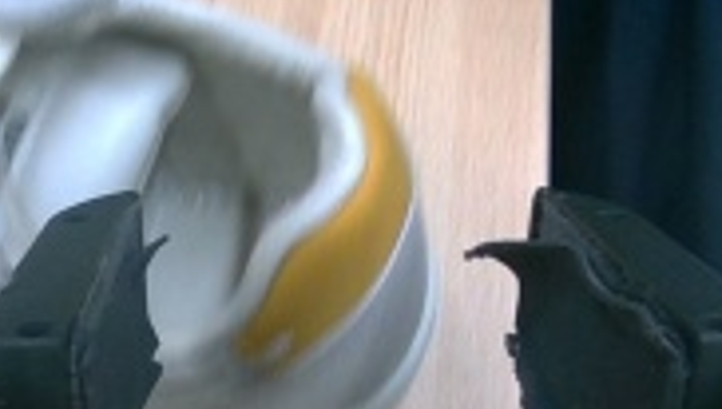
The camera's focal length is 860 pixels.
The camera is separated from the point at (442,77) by 21.2 cm.
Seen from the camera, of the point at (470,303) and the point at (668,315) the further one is the point at (470,303).
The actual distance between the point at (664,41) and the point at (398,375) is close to 17.3 cm.
